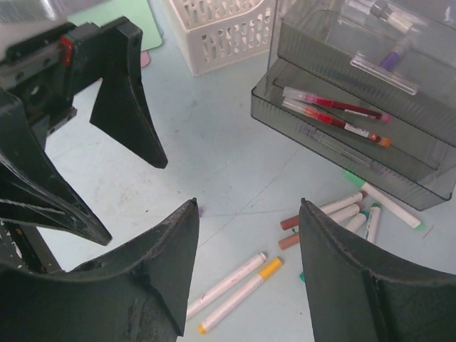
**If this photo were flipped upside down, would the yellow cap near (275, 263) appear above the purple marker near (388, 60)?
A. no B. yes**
B

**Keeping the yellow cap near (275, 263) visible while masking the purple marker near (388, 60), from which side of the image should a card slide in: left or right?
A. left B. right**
B

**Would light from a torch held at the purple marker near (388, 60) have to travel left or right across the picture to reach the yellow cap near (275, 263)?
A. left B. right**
A

